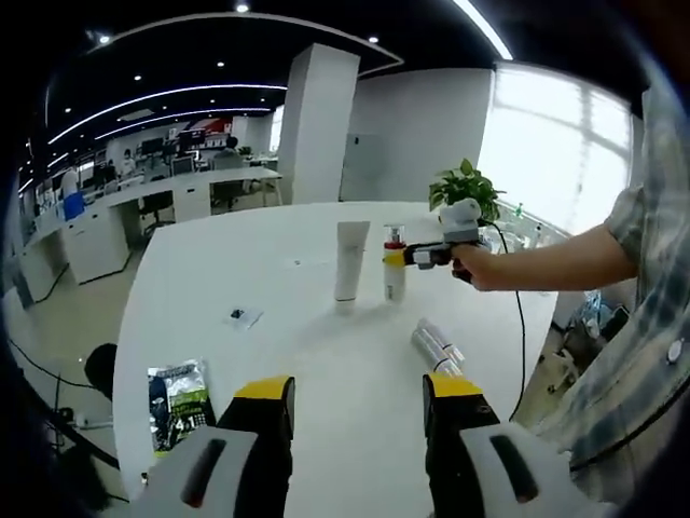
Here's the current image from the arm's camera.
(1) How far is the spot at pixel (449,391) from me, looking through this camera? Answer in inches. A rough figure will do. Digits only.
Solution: 3
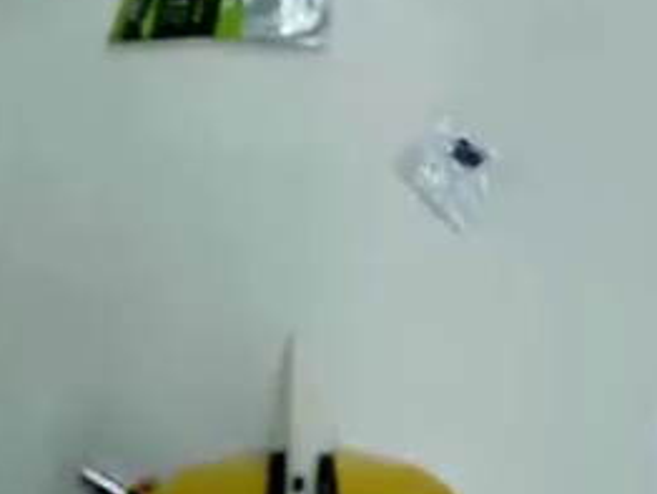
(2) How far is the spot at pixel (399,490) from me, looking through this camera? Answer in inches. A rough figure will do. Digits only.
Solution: 3
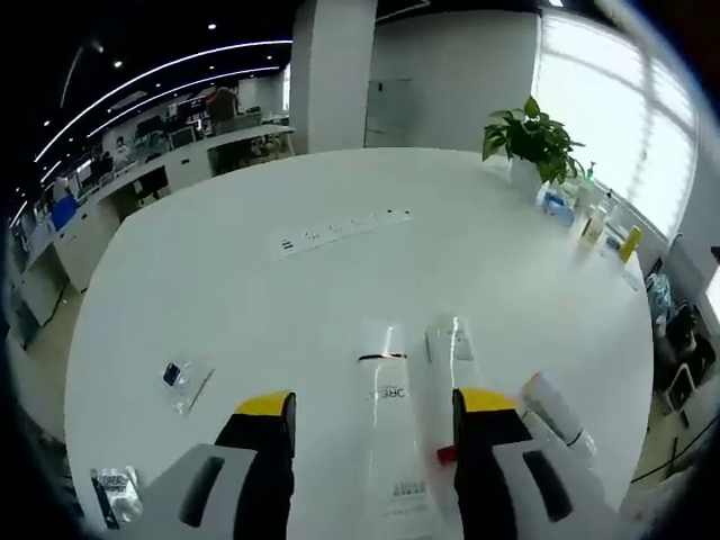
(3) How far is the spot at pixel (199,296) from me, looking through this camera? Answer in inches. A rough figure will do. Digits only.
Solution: 10
